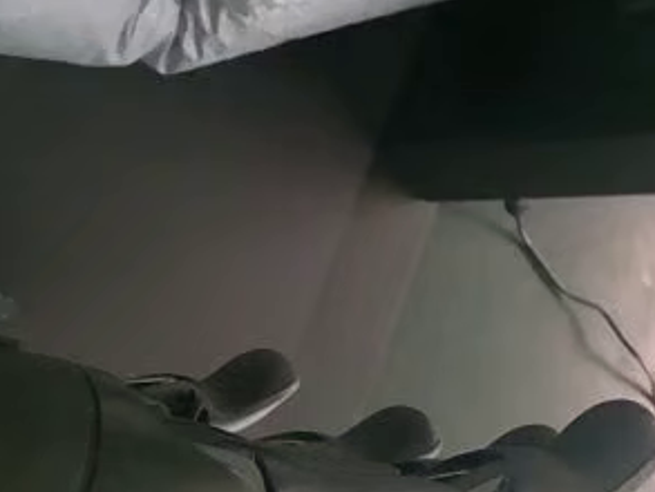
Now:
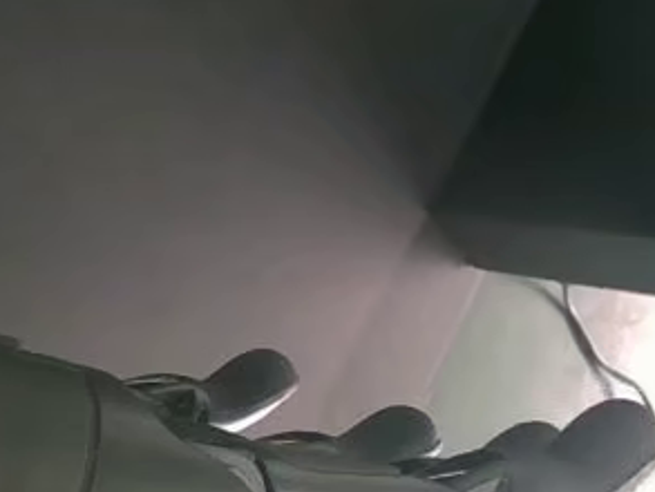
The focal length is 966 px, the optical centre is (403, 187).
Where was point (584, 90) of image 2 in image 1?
[503, 22]
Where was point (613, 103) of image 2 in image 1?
[530, 30]
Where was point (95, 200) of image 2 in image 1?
[63, 160]
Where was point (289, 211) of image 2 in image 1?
[244, 160]
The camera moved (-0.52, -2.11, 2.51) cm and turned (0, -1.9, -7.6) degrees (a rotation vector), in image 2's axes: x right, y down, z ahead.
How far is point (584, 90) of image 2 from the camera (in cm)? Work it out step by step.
In image 1: (503, 22)
Lens distortion: small
With the camera's turn undone = (503, 22) rotated by (0, 1.9, 7.6) degrees = (556, 38)
Shift in y = 38 − 90 = -52 px
Pixels from centre = 38 − 187 = -149 px
Depth = (focal length × move down − pixels from centre × move ahead) ÷ shift = (966 × (-2.11) − (-149) × 2.51) ÷ (-52) = (-2038.26 − (-373.99)) ÷ (-52) = -1664.27 ÷ (-52) = 32.0 cm
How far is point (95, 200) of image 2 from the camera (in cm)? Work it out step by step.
In image 1: (63, 160)
Lens distortion: small
With the camera's turn undone = (63, 160) rotated by (0, 1.9, 7.6) degrees = (105, 118)
Shift in y = 118 − 200 = -82 px
Pixels from centre = 118 − 187 = -69 px
Depth = (focal length × move down − pixels from centre × move ahead) ÷ shift = (966 × (-2.11) − (-69) × 2.51) ÷ (-82) = (-2038.26 − (-173.19)) ÷ (-82) = -1865.07 ÷ (-82) = 22.7 cm
